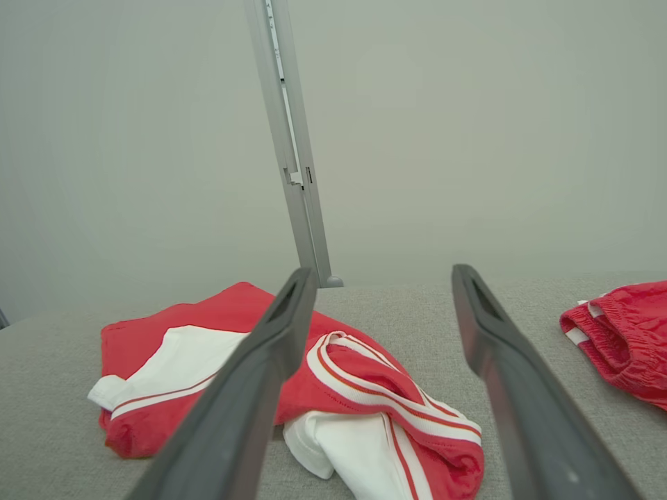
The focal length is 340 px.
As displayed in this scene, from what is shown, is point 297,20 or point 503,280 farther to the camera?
point 297,20

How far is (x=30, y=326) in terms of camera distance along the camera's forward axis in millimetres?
542

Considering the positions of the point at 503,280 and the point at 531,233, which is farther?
the point at 531,233

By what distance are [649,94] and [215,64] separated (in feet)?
2.69

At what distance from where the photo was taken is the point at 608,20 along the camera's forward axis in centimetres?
52.5

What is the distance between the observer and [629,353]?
0.23 m

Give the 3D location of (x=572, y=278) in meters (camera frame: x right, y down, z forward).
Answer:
(0.318, 0.038, 0.426)

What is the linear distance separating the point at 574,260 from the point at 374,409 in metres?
0.67

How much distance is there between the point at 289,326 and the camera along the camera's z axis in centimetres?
8.8

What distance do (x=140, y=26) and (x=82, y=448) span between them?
2.447 feet

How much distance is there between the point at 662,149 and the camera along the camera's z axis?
577mm

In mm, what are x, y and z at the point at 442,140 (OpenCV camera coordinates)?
(213, -215, 657)

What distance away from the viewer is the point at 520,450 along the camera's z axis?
58 mm

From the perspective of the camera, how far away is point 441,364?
307 mm

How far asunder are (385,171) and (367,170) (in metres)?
0.04

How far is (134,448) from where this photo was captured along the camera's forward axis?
0.885ft

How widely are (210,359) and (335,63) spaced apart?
561 mm

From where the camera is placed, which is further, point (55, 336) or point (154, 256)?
point (154, 256)

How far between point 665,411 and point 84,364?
0.56 metres

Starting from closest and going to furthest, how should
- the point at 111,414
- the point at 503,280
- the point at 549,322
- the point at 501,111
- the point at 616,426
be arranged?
the point at 616,426 < the point at 111,414 < the point at 549,322 < the point at 503,280 < the point at 501,111

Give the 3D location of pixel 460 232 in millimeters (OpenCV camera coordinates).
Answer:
(273, -36, 718)

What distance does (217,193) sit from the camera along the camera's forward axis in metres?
0.80

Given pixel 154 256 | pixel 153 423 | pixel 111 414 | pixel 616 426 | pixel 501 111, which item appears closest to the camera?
pixel 616 426
